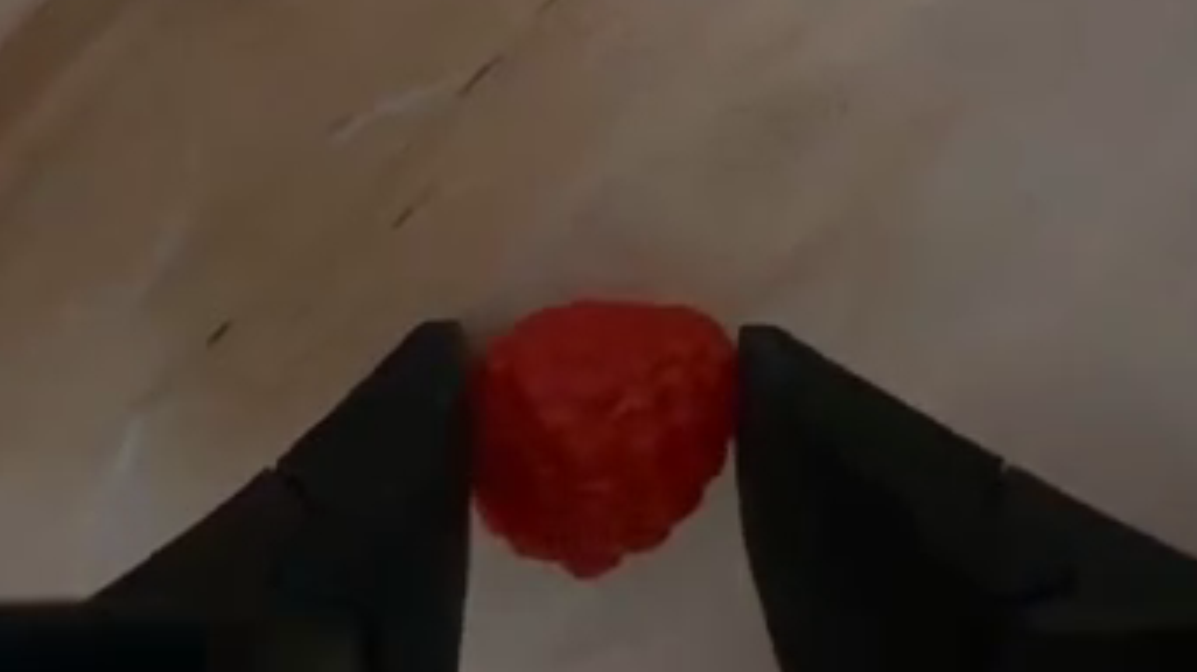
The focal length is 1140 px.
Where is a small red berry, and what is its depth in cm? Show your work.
Pixel: (607, 376)
Opposite edges: (603, 302), (603, 572)
Size in pixels = 572 - 302 = 270 px
Real size ≈ 2.4 cm
Depth = focal length · real size / size in pixels = 1140 · 2.4 / 270 = 10.1 cm
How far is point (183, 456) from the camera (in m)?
0.109
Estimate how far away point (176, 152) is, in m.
0.103
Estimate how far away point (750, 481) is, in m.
0.096
